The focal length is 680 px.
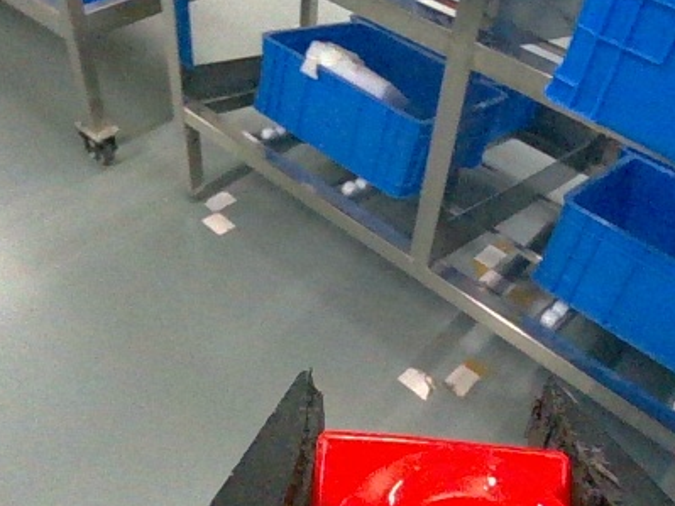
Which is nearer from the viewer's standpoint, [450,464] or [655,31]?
[450,464]

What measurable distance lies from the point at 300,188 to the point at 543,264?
46.3 cm

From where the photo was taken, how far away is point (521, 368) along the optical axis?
1322 millimetres

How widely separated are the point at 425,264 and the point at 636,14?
23.15 inches

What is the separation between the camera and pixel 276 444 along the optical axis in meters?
0.08

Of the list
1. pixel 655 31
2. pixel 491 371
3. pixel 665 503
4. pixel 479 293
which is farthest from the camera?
pixel 491 371

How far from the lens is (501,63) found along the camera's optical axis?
839mm

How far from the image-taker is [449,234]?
117.1 cm

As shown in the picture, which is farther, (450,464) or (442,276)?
(442,276)

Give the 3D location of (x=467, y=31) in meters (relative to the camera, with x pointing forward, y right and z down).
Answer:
(0.848, 0.164, -0.280)

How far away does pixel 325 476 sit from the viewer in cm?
8.2

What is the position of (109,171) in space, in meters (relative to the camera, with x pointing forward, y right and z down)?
(1.669, -0.556, -0.197)

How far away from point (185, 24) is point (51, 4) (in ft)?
1.24

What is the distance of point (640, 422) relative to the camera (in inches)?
38.36

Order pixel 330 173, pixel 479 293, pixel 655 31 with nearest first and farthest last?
pixel 655 31
pixel 479 293
pixel 330 173

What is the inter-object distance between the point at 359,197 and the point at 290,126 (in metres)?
0.22

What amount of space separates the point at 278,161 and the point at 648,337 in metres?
0.72

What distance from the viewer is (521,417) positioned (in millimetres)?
1245

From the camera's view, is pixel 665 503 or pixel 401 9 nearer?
pixel 665 503

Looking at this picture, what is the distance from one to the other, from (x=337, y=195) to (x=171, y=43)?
0.46 metres

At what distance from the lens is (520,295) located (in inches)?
57.14

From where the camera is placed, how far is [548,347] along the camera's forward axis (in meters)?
1.03

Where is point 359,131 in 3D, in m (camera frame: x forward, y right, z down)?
(1.253, 0.040, -0.225)
